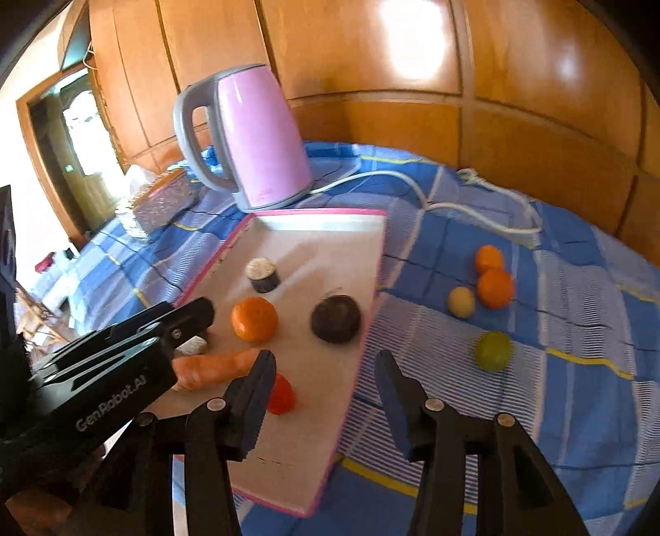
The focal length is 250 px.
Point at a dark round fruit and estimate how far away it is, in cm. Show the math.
Pixel: (335, 317)
Endpoints: (336, 295), (336, 343)
Apparent span = 343 - 295 = 48 px
Real span ≈ 4.0 cm
Distance from the camera = focal length * real span / apparent span = 250 * 4.0 / 48 = 20.8 cm
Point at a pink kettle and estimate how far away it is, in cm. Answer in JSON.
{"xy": [255, 136], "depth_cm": 30.8}
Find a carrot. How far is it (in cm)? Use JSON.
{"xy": [196, 371], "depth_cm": 17.8}
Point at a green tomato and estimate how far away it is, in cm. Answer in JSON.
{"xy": [493, 352], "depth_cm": 15.5}
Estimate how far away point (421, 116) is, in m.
0.356
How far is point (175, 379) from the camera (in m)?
0.079
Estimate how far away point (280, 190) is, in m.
0.369
